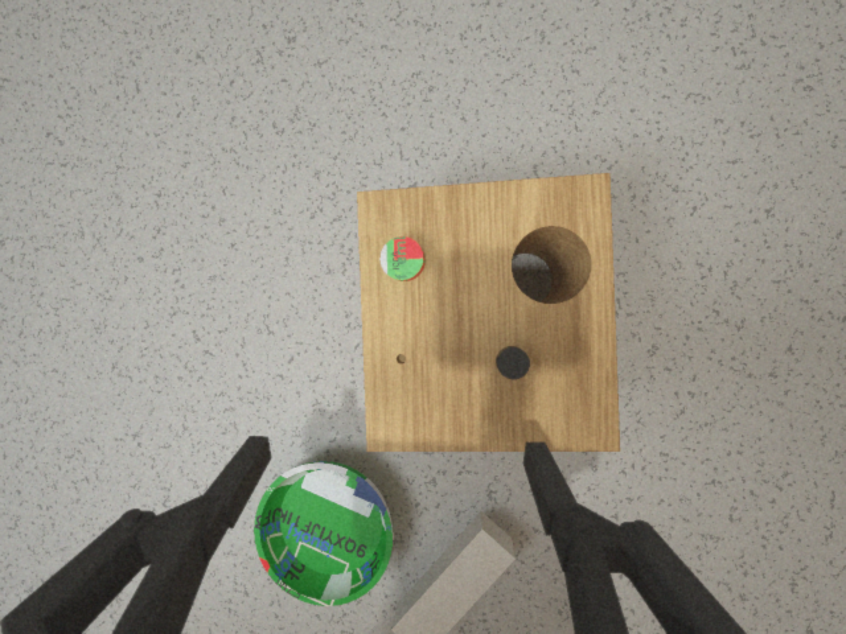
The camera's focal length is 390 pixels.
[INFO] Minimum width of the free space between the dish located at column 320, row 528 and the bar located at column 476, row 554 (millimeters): 24mm
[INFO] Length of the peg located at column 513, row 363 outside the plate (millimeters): 7mm
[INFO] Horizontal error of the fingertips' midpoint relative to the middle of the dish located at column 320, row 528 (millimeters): 112mm
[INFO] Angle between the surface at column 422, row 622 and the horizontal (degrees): 0 deg
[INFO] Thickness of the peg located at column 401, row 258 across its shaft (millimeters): 19mm
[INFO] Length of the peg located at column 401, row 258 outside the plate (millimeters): 8mm
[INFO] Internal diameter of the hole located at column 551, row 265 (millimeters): 34mm
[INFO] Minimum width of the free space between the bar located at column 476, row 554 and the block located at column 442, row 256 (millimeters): 66mm
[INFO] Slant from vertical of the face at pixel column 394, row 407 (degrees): 90 deg
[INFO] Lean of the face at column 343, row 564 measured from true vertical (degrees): 90 deg
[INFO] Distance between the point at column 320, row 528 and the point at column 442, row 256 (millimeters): 204mm
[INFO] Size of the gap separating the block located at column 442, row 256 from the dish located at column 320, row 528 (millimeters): 42mm
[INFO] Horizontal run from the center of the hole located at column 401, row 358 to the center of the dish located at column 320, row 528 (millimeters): 133mm
